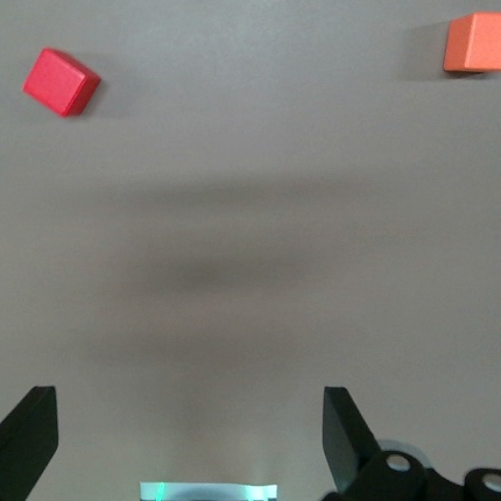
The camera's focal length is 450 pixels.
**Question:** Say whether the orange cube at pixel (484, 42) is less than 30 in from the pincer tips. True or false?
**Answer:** True

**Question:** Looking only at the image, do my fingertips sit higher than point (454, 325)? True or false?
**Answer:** False

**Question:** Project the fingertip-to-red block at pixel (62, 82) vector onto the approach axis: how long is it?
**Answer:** ~11.0 in

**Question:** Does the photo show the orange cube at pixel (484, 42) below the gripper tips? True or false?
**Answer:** False

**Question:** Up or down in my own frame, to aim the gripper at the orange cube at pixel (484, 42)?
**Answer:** Up

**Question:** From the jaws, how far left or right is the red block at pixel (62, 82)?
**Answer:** Left by 5.5 in

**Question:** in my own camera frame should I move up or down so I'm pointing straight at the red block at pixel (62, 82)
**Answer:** Up

